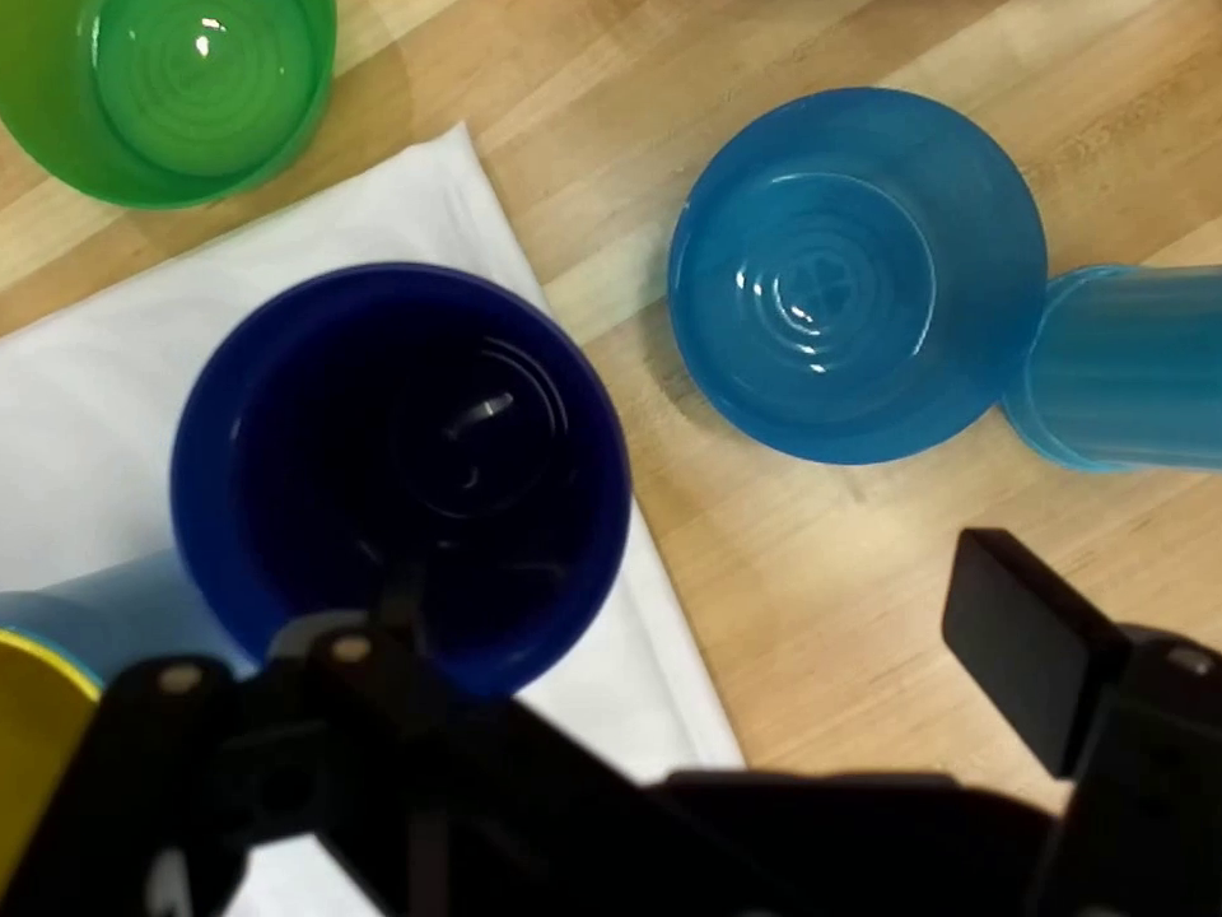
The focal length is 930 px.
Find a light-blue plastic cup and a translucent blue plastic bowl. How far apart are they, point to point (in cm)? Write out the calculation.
Light-blue plastic cup: at (1165, 371), depth ≈ 26.1 cm
Translucent blue plastic bowl: at (858, 273), depth ≈ 34.3 cm
Gap across the image ≈ 7.2 cm
Depth gap = 34.3 - 26.1 = 8.2 cm
Straight-line distance = sqrt(gap across the image^2 + depth gap^2) = sqrt(7.2^2 + 8.2^2) = 10.9 cm
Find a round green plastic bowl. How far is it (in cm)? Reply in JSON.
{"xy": [204, 94], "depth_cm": 34.7}
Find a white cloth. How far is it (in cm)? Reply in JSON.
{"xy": [26, 427], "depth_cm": 35.9}
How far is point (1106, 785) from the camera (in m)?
0.085
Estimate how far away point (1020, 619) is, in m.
0.137
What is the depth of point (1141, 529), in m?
0.349
